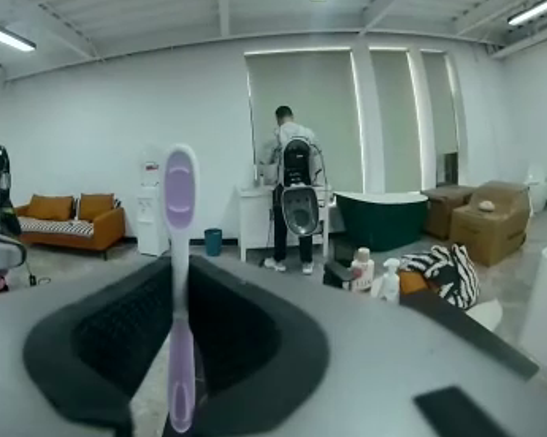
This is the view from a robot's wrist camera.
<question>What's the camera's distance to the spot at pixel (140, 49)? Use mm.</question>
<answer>2103 millimeters</answer>
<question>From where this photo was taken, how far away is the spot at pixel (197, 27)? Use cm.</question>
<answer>217.0 centimeters</answer>
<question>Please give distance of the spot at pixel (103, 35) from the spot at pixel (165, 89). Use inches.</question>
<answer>43.3 inches</answer>
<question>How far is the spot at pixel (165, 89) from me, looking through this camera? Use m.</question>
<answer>2.469 meters</answer>
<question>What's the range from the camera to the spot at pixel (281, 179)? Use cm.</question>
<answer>225.3 centimeters</answer>
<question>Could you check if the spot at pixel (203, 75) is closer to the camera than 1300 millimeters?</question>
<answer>No</answer>
